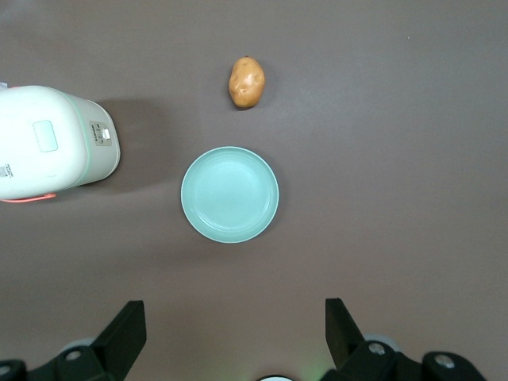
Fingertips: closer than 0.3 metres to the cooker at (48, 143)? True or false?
False

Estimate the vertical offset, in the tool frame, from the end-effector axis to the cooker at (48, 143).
Up by 0.086 metres

